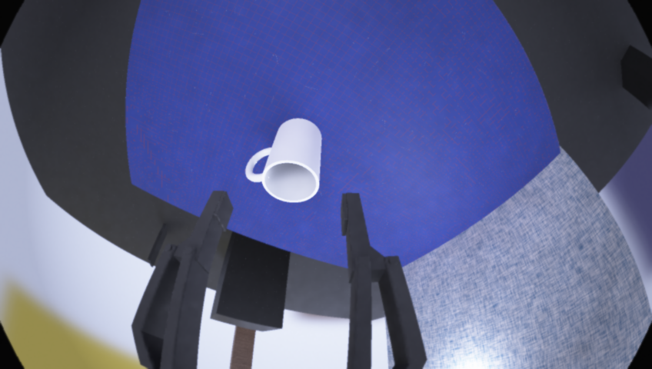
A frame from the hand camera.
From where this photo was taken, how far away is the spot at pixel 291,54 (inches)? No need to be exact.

Close to 9 in.

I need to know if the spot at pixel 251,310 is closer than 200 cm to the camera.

yes

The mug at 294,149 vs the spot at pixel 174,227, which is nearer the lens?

The mug at 294,149, it seems.

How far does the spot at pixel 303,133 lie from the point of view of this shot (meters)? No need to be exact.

Approximately 0.27 m.

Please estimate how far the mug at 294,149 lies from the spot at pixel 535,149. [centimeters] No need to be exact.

I'd say 48 cm.

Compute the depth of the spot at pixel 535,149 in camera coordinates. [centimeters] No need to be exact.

31 cm, roughly.

